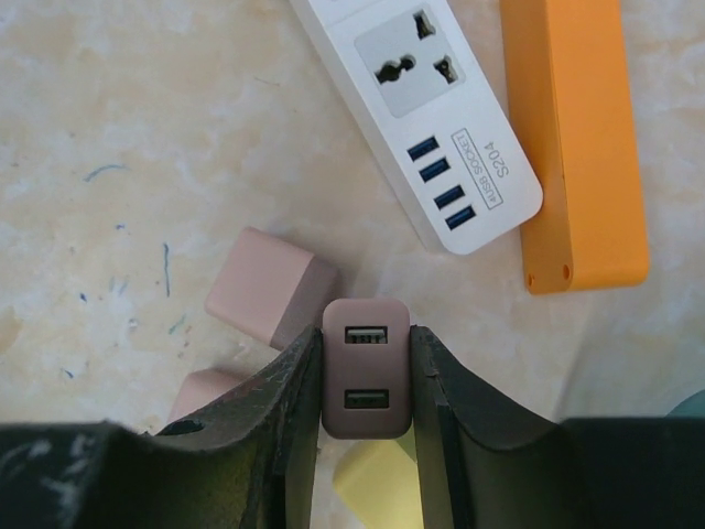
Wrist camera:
farther of the point at x=125, y=103 and the point at x=214, y=413 = point at x=125, y=103
depth of the point at x=123, y=477 (inches) = 1.4
the point at x=52, y=28 z distance from camera (inches) = 9.3
lens-to-point at x=644, y=143 distance (inches) = 9.0
